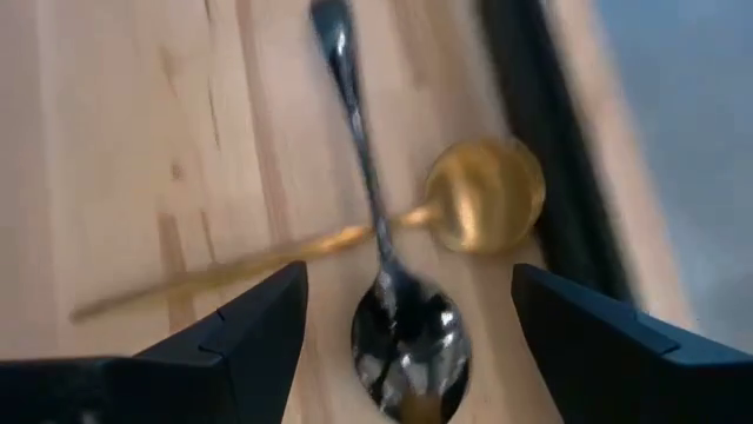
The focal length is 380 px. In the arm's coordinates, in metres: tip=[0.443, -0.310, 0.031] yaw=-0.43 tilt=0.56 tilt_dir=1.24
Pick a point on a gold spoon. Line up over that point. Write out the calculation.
Gold spoon: pixel (482, 201)
Going straight down, the gripper lands at: (419, 279)
Gap right in the picture: about 0.021 m
Gap up in the picture: about 0.025 m
Picture right, in the arm's axes = (cos(yaw), sin(yaw)) = (cos(-0.43), sin(-0.43)) = (0.909, -0.417)
Picture up, in the arm's axes = (-sin(yaw), cos(yaw)) = (0.417, 0.909)
Move = gap right * picture right + gap up * picture up = 0.021 * (0.909, -0.417) + 0.025 * (0.417, 0.909) = (0.030, 0.014) m
New position = tip + move = (0.443, -0.310) + (0.030, 0.014) = (0.473, -0.296) m
Distance to move = sqrt(0.030^2 + 0.014^2) = 0.033 m
Lined up already (within 0.02 m)? 0.033 >= 0.02, so no
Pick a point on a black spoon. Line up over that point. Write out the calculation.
Black spoon: pixel (407, 336)
Going straight down, the gripper lands at: (419, 279)
Gap right in the picture: about -0.004 m
Gap up in the picture: about -0.017 m
Picture right, in the arm's axes = (cos(yaw), sin(yaw)) = (cos(-0.43), sin(-0.43)) = (0.909, -0.417)
Picture up, in the arm's axes = (-sin(yaw), cos(yaw)) = (0.417, 0.909)
Move = gap right * picture right + gap up * picture up = -0.004 * (0.909, -0.417) + (-0.017) * (0.417, 0.909) = (-0.011, -0.014) m
New position = tip + move = (0.443, -0.310) + (-0.011, -0.014) = (0.432, -0.324) m
Distance to move = sqrt((-0.011)^2 + (-0.014)^2) = 0.018 m
Lined up already (within 0.02 m)? 0.018 < 0.02, so yes
